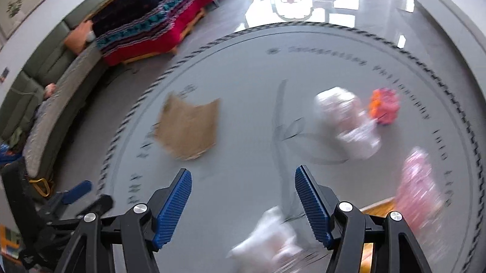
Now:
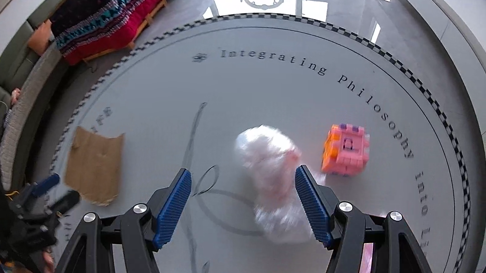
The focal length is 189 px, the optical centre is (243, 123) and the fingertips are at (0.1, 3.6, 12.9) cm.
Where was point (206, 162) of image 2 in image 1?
[293, 116]
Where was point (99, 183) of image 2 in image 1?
[188, 140]
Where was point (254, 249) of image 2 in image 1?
[338, 174]
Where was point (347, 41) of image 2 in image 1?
[377, 43]
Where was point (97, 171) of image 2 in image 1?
[186, 131]
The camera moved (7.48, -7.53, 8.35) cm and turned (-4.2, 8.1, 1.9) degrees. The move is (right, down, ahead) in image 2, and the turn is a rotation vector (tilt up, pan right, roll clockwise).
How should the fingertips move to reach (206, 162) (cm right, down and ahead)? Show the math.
Same point in image 1: (293, 116)
Lens distortion: small
With the camera's turn undone = (293, 116) rotated by (4.2, -8.1, -1.9) degrees = (265, 101)
Parallax in y = 101 − 162 = -61 px
Pixels from centre = 101 − 123 = -22 px
Depth = (focal length × move down − pixels from centre × move ahead) ÷ parallax = (189 × (-7.53) − (-22) × 8.35) ÷ (-61) = (-1423.17 − (-183.7)) ÷ (-61) = -1239.47 ÷ (-61) = 20.3 cm
Right of the camera = (x − centre x) × depth ÷ focal length = (206 − 243) × 20.3 ÷ 189 = -4.0 cm
Down from the camera = (y − centre y) × depth ÷ focal length = (162 − 123) × 20.3 ÷ 189 = 4.2 cm
From the fingertips = (right, down, depth) − fingertips = (-4.0, 4.2, 20.3) − (0.1, 3.6, 12.9) = (-4.1, 0.6, 7.4) cm
Between the fingers? no
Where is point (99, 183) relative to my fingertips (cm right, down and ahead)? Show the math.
Same point in image 1: (188, 140)
Lens distortion: too large to triangulate
Depth ≈ 20.0 cm
Right of the camera ≈ -20.5 cm
Down from the camera ≈ 8.5 cm
From the fingertips = (right, down, depth) − fingertips = (-20.5, 8.5, 20.0) − (0.1, 3.6, 12.9) = (-20.6, 4.9, 7.1) cm
Between the fingers? no
